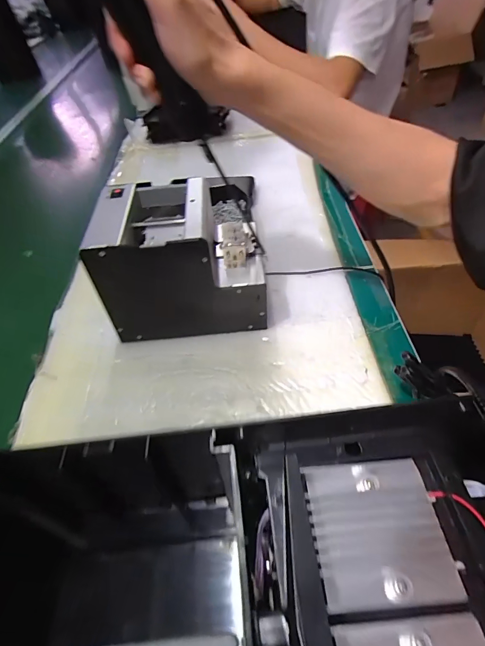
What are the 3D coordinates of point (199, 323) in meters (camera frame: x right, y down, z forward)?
(-0.051, 0.000, 0.436)

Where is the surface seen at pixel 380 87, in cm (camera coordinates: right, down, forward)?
(41.9, -71.5, 110.6)

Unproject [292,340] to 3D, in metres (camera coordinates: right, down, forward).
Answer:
(0.059, 0.021, 0.432)

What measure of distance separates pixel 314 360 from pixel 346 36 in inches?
30.70

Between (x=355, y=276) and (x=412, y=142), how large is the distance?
8.36 inches

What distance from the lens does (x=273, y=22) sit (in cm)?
107.3

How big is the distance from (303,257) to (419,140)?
0.238 m

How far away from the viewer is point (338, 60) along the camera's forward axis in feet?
2.656

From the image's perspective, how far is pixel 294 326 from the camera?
0.448 meters

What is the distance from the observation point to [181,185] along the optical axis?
428 millimetres

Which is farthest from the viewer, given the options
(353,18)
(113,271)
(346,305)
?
(353,18)

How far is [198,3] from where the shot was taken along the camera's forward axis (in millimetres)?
250

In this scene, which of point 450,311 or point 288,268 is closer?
point 288,268

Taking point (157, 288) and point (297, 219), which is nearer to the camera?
point (157, 288)

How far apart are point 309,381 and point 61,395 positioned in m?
0.271

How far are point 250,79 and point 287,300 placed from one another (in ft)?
0.861

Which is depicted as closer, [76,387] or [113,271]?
[113,271]

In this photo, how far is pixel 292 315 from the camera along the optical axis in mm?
465

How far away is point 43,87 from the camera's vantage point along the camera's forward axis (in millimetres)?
1751

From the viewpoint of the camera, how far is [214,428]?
0.720ft

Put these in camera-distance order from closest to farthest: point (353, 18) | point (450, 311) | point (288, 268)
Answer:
point (288, 268), point (353, 18), point (450, 311)

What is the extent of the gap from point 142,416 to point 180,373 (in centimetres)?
6.4

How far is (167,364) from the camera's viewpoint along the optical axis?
423 mm
